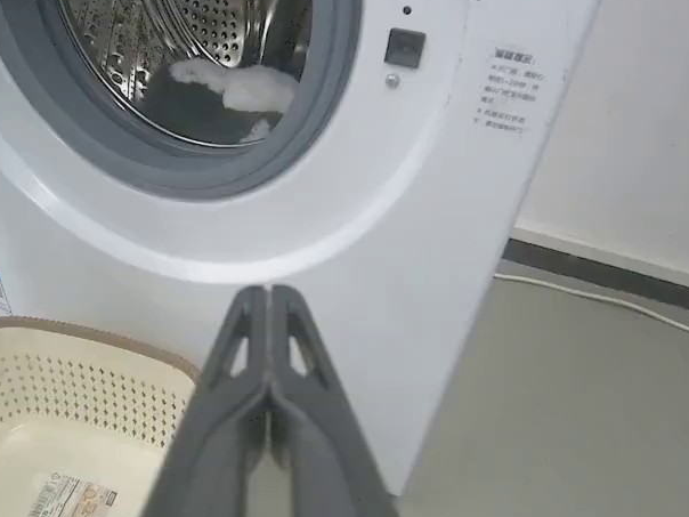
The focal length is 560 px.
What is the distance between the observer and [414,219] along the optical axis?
41.1cm

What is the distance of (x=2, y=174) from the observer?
1.730 ft

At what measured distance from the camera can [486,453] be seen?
0.709m

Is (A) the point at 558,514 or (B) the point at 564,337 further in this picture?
(B) the point at 564,337

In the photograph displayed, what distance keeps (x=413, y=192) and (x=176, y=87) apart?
0.340 metres

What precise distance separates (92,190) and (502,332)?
627 millimetres

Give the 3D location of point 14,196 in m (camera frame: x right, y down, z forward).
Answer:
(-0.346, -0.066, 0.542)

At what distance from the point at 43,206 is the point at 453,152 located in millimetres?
411

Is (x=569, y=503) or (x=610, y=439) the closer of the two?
(x=569, y=503)

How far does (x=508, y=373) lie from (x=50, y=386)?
604 millimetres

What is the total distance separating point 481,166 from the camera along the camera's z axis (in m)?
0.375

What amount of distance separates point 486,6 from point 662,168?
0.668 meters

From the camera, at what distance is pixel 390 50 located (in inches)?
14.56

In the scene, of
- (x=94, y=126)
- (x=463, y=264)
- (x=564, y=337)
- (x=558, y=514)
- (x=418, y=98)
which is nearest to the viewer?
(x=418, y=98)

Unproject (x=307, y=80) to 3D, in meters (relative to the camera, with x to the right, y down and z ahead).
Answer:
(-0.027, -0.125, 0.396)

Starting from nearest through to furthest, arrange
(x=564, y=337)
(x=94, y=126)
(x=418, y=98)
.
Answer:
1. (x=418, y=98)
2. (x=94, y=126)
3. (x=564, y=337)

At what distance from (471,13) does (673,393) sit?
710 mm

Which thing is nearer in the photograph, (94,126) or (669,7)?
(94,126)

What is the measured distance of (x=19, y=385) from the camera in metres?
0.594

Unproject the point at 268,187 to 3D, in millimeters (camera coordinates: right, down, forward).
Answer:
(-64, -59, 460)

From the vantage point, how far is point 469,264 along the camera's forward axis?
0.419 meters

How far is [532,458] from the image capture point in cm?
71.5

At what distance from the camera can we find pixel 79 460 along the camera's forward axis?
59.6 centimetres
